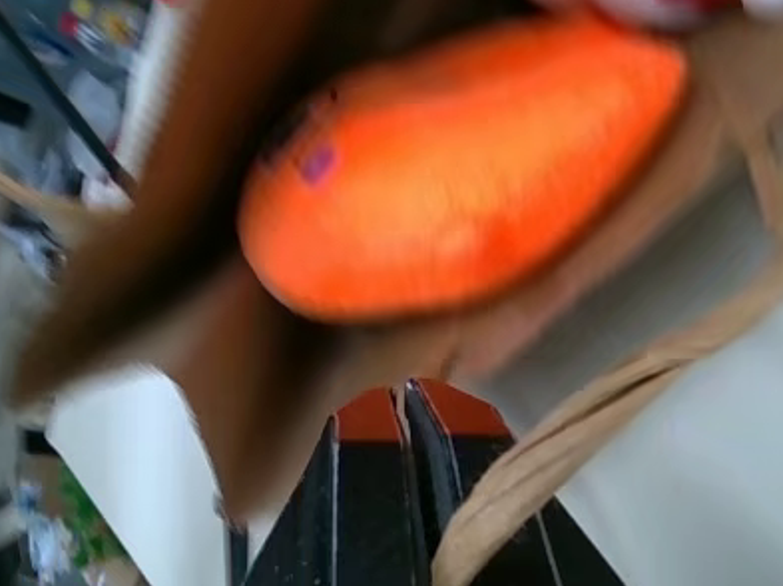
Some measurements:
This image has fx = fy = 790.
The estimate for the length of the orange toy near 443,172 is 0.096 m.
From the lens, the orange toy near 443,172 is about 0.160 m away.
